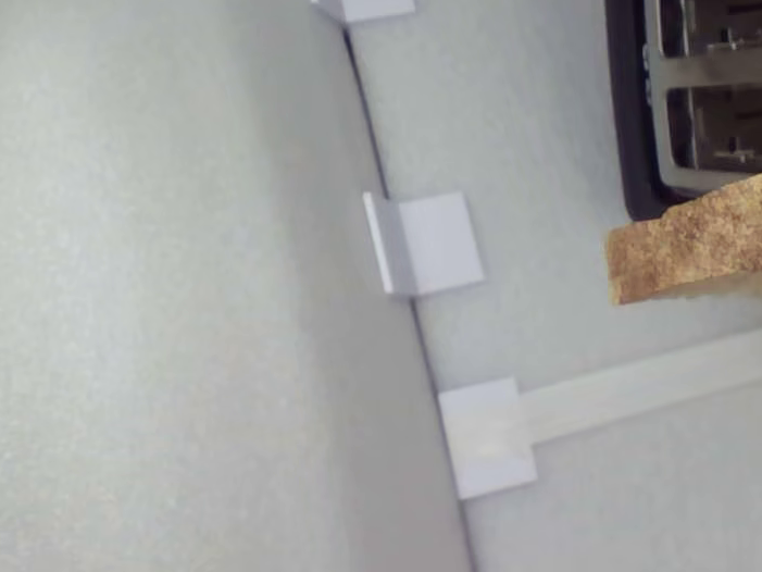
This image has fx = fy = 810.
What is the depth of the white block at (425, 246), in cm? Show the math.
True size ~ 7.1 cm
Endpoints: (415, 200), (436, 290)
Size in pixels = sqrt((436 - 415)**2 + (290 - 200)**2) = 92 px
Distance from the camera = focal length * true size / size in pixels = 810 * 7.1 / 92 = 62.5 cm
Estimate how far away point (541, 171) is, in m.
0.664
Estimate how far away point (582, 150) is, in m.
0.677
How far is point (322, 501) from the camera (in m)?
0.442
